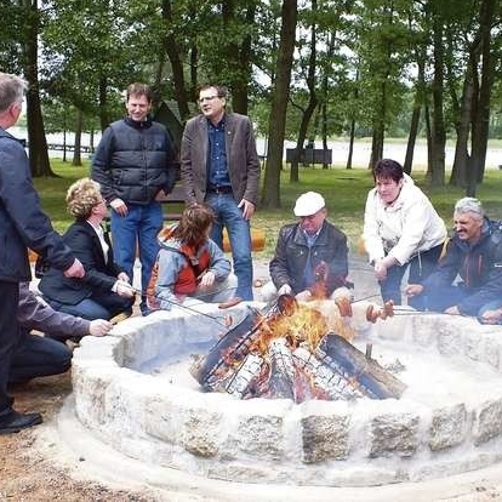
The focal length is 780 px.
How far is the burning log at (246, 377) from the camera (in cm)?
422.3
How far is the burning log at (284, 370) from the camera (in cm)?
413.7
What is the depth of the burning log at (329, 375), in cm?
413.7
